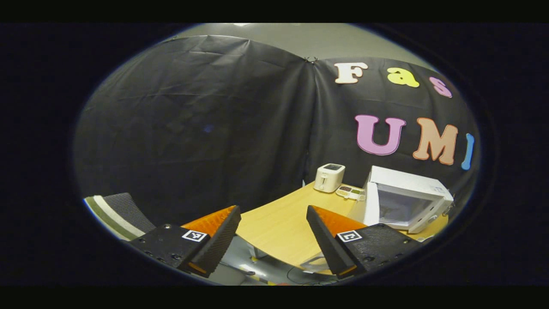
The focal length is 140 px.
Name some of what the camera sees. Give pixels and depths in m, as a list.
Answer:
- black cloth wall (193, 128): 0.521 m

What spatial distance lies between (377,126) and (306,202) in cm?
61.6

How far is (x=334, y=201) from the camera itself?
0.591 m

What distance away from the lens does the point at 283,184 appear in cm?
91.8

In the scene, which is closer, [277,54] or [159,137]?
[159,137]

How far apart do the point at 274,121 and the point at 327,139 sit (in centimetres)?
38.0

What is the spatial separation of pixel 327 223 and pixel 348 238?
36mm

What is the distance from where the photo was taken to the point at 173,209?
51.5 centimetres

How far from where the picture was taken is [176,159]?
501 mm

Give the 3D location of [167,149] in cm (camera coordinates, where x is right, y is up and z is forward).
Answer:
(-46.9, 3.8, 46.6)

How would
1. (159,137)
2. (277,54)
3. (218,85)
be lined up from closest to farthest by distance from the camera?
1. (159,137)
2. (218,85)
3. (277,54)

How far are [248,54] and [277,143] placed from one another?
2.080 feet

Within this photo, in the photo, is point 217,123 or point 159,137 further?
point 217,123

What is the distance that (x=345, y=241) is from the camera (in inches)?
2.40

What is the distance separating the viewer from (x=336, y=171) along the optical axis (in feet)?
2.191

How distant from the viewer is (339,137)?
0.806m

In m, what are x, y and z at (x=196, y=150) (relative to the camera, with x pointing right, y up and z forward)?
(-0.355, 0.033, 0.552)

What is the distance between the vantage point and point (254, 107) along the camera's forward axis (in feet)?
2.203
